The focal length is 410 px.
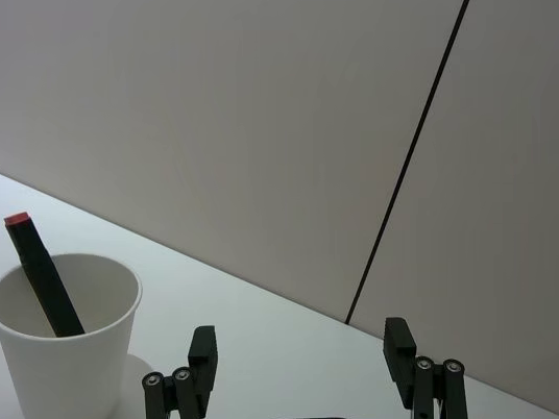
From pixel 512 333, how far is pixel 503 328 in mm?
11

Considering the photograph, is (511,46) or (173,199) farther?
(173,199)

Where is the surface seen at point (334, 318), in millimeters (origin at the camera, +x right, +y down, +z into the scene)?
(73, 144, 539)

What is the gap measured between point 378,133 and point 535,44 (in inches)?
6.47

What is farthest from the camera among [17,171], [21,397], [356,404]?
[17,171]

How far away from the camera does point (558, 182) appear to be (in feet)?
1.30

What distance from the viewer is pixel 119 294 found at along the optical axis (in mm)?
347

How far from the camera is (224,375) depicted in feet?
1.42

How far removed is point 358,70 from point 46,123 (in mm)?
450

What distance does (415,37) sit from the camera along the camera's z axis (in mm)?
397

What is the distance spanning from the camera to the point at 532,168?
399 mm

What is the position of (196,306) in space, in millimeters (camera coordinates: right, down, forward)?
(-103, 121, 512)

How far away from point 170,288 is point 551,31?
0.49 m

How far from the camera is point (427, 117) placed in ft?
1.37

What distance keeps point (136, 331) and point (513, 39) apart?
48.6cm

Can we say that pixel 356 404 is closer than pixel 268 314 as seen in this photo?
Yes

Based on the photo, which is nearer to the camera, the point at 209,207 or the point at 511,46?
the point at 511,46

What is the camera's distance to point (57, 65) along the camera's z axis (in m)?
0.56

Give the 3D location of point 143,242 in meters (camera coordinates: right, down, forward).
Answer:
(-0.190, 0.046, 0.582)

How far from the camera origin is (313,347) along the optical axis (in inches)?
19.62

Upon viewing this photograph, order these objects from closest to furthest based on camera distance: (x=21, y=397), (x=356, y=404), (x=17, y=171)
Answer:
1. (x=21, y=397)
2. (x=356, y=404)
3. (x=17, y=171)

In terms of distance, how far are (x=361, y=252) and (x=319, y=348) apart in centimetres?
12.9

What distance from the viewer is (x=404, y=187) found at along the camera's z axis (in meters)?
0.45
